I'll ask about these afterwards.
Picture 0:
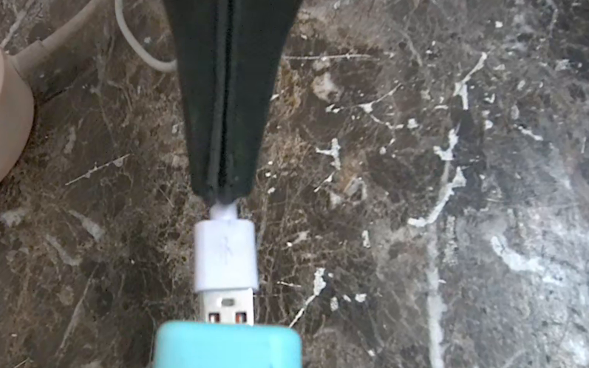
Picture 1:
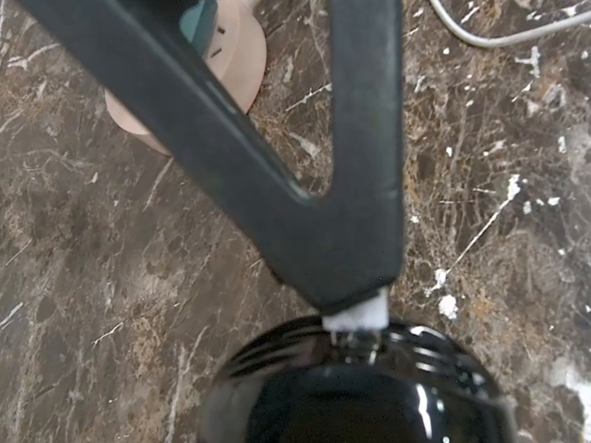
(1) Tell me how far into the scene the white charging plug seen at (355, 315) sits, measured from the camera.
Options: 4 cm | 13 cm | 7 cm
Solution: 7 cm
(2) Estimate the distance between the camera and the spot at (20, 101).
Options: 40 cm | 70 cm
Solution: 40 cm
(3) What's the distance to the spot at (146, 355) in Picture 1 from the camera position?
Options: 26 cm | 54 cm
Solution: 26 cm
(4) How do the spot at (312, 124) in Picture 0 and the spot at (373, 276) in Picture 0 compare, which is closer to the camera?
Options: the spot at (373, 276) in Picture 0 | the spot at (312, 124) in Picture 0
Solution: the spot at (373, 276) in Picture 0
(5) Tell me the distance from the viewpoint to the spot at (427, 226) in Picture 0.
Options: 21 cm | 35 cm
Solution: 21 cm
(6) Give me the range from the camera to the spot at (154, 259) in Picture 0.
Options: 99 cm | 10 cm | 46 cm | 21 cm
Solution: 21 cm
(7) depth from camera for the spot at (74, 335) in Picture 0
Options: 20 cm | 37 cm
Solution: 20 cm
